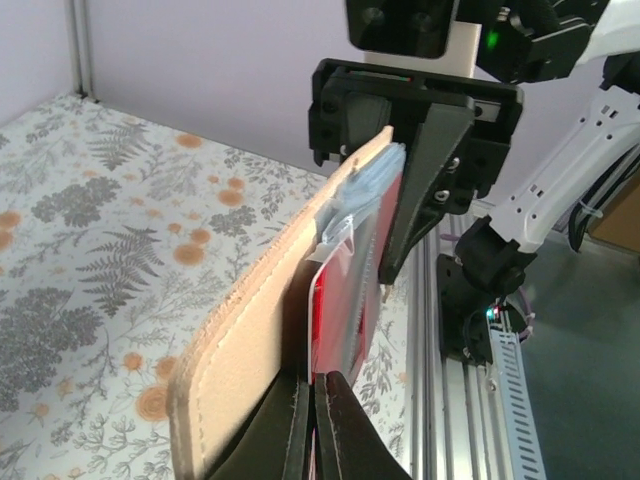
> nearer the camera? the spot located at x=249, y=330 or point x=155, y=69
The spot located at x=249, y=330.
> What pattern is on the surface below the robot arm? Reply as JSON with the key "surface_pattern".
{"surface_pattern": "ferns, leafy plants and orange flower-like spots on a pale background"}
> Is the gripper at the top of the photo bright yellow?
No, the gripper at the top is mostly black.
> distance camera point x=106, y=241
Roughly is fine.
57cm.
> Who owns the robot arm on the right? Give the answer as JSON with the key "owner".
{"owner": "can't tell from the photo"}
